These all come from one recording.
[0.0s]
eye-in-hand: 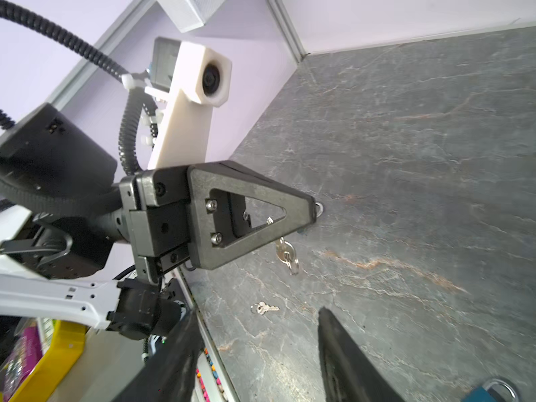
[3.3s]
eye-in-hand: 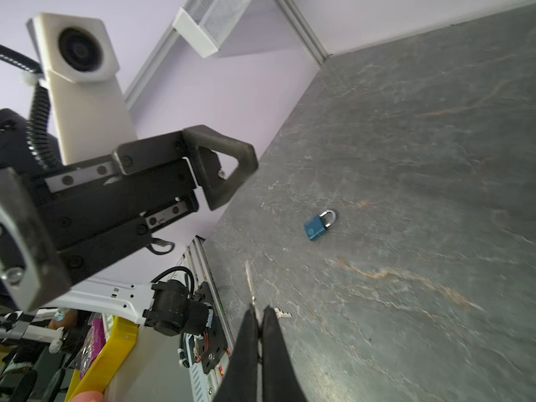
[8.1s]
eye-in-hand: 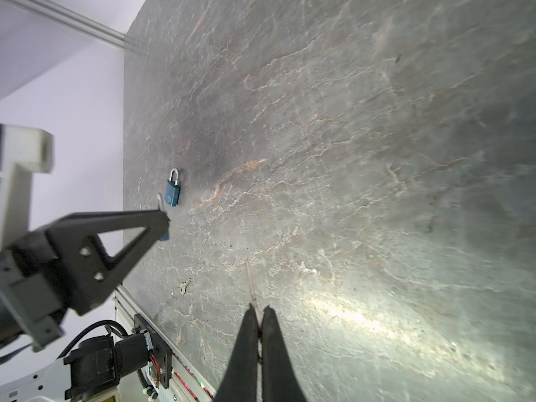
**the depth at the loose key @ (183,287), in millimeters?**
397 mm.

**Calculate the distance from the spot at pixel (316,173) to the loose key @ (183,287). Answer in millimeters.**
317 mm.

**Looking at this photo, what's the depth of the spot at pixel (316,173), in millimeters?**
211 mm.

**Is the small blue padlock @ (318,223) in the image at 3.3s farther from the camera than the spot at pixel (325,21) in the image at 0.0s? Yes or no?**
No.

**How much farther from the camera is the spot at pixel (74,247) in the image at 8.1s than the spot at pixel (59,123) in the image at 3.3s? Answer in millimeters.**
28 mm.

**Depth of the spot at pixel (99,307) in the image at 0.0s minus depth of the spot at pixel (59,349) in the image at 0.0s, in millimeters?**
-233 mm.

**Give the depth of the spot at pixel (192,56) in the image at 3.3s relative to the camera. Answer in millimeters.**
611 mm.

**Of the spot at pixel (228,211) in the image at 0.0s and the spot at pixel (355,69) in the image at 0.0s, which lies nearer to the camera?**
The spot at pixel (228,211) in the image at 0.0s.

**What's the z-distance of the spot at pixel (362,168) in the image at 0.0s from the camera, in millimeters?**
414 mm.

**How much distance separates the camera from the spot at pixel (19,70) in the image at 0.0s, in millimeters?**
420 mm.

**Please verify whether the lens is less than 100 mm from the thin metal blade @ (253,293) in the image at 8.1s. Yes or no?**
No.

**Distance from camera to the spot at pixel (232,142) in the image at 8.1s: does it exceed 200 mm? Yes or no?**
Yes.

